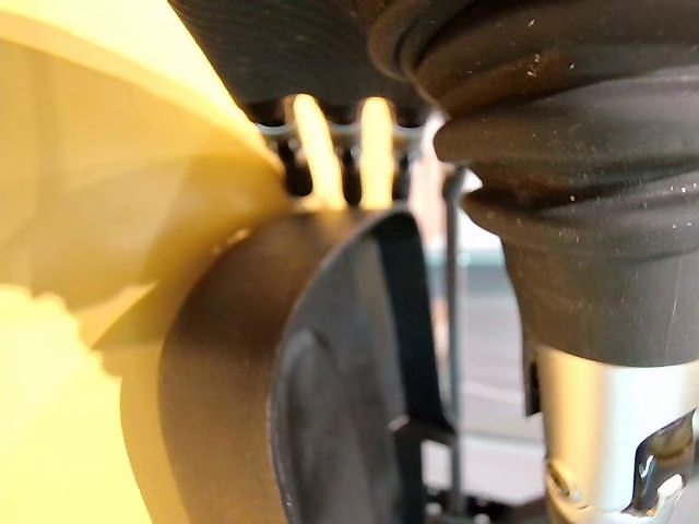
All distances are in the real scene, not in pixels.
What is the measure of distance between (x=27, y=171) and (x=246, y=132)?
0.223 feet

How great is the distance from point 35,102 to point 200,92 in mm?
46

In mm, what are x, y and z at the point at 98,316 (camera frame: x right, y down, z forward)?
(-74, 13, 95)

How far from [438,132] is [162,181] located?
0.295 ft

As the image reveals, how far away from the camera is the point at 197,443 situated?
9.4 cm

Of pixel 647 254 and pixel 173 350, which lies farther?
pixel 173 350

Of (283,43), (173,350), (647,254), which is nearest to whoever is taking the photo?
(647,254)

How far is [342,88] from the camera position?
0.093 meters

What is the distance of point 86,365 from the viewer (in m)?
0.094

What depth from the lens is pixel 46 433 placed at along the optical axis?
86 millimetres

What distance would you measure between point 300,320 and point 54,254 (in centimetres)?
8.3

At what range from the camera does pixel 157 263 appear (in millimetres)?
107

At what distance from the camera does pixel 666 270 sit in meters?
0.046

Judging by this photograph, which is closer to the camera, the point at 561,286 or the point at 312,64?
the point at 561,286

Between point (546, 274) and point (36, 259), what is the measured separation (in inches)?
4.56

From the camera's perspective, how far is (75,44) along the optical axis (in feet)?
0.286

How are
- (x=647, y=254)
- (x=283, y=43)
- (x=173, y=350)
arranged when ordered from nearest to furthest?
(x=647, y=254)
(x=283, y=43)
(x=173, y=350)

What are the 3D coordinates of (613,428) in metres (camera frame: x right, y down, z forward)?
(0.040, 0.025, 0.052)

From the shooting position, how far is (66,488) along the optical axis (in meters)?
0.090

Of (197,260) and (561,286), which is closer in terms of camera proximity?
(561,286)

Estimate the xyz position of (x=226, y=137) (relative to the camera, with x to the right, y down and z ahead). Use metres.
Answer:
(-0.049, -0.050, 0.123)

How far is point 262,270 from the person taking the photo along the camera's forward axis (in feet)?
0.346
